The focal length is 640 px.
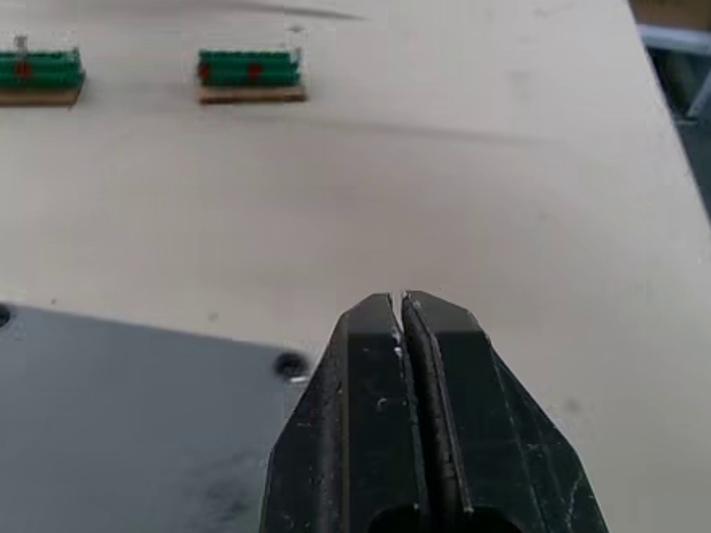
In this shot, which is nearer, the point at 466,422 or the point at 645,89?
the point at 466,422

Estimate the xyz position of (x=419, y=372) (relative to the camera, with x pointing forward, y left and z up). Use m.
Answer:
(0.075, -0.007, -0.012)

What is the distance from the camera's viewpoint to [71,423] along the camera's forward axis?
4.84 inches

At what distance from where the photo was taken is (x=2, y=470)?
0.115 meters

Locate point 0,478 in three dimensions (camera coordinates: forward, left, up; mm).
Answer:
(114, 66, -39)

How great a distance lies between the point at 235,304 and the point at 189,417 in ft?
0.288

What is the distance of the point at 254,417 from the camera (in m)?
0.127

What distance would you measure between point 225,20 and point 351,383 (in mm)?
309

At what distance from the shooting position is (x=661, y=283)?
24.3cm

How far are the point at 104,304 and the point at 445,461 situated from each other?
17.0 cm

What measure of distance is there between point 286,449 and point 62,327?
0.093 metres

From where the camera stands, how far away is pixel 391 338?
0.077m

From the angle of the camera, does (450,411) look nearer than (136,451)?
Yes

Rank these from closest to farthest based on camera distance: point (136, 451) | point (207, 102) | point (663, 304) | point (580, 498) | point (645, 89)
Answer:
point (580, 498) < point (136, 451) < point (663, 304) < point (207, 102) < point (645, 89)

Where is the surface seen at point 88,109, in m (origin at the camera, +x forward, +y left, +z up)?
(0.274, 0.118, 0.069)

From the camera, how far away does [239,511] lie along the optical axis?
0.375 ft

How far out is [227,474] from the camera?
11.9cm

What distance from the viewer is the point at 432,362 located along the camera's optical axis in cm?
7.3

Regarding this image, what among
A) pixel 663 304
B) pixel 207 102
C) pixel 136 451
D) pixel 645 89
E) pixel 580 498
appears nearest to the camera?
pixel 580 498

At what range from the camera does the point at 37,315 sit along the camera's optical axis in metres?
0.140

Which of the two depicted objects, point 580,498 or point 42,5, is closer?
point 580,498
